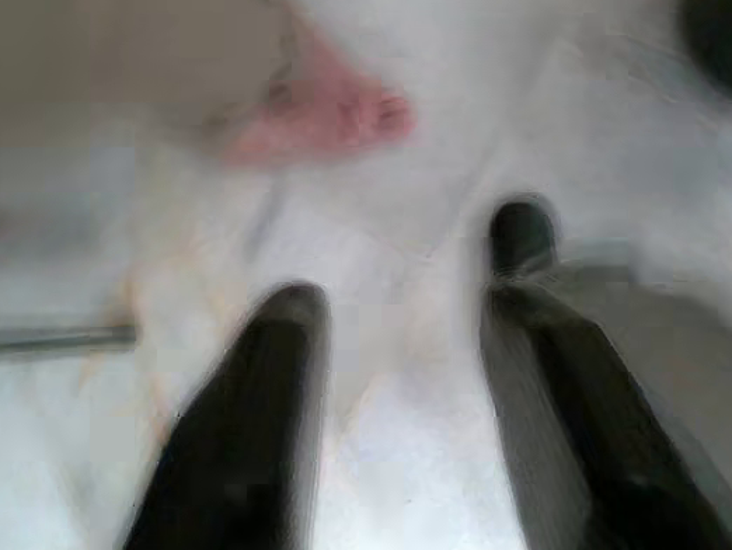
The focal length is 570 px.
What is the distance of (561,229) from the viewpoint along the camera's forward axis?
0.60 meters

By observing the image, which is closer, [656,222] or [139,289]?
[656,222]

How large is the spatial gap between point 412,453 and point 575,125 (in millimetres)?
395

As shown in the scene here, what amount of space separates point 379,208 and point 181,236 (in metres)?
0.25

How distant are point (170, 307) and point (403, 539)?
37.8 centimetres

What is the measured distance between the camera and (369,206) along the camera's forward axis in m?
0.63

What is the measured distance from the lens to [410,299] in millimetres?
621

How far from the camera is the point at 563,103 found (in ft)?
2.00

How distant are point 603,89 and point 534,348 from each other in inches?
24.35

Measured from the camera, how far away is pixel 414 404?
619mm

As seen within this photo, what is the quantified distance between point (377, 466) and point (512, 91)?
43.4 centimetres

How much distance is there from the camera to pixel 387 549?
0.61 meters

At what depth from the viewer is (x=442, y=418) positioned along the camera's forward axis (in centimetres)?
61.4

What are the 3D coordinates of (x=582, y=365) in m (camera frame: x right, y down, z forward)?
(0.026, 0.011, 0.069)

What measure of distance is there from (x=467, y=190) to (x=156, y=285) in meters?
0.40

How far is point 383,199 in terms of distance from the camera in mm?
625

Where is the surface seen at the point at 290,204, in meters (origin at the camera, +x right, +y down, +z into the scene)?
(-0.086, -0.081, 0.648)

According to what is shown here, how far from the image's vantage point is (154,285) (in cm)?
70.3

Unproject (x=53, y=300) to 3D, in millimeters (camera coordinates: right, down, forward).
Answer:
(-411, 34, 744)
